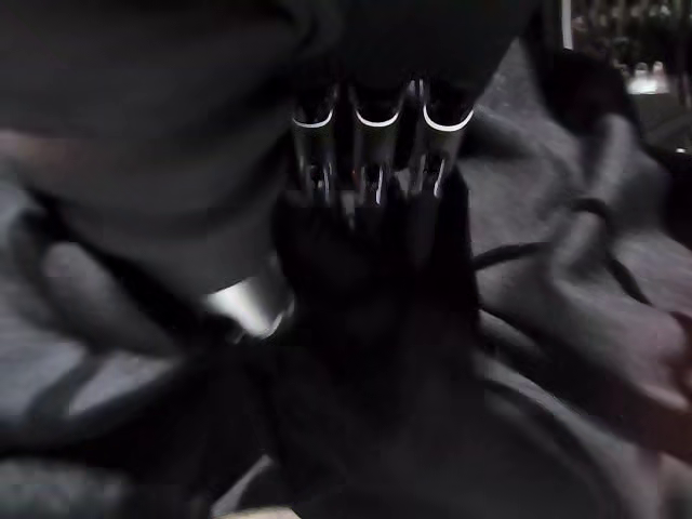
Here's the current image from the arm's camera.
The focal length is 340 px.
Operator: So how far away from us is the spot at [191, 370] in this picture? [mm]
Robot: 98
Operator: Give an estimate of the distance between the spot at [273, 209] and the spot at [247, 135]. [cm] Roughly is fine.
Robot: 3
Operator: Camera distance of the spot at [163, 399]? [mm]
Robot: 91
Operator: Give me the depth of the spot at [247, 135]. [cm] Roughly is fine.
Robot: 7
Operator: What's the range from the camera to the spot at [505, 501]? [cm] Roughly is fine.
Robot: 9
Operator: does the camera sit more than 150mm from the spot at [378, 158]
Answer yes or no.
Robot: No
